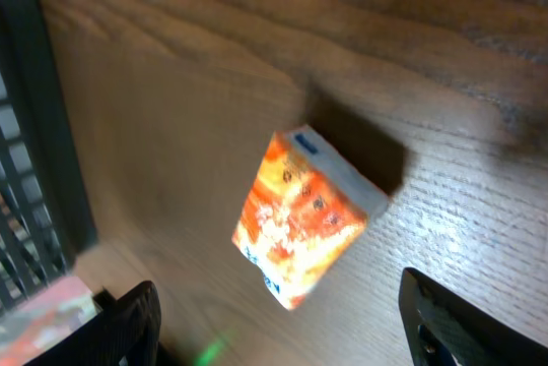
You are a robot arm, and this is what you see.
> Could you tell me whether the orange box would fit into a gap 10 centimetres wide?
Yes
